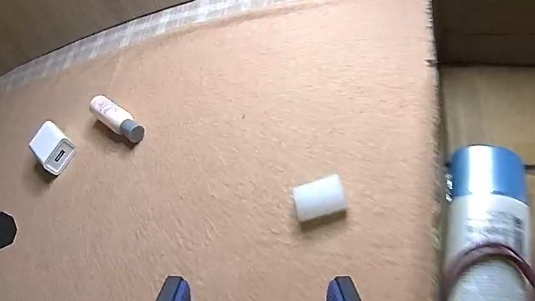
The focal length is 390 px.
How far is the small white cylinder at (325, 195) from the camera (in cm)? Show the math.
Physical span ≈ 2.9 cm
Opposite edges: (294, 204), (343, 191)
Span in pixels = √((343 - 294)² + (204 - 191)²) = 51 px
Distance from the camera = focal length · physical span / span in pixels = 390 · 2.9 / 51 = 22.2 cm
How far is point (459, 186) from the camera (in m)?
0.172
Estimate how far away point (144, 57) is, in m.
0.364
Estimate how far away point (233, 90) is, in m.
0.297
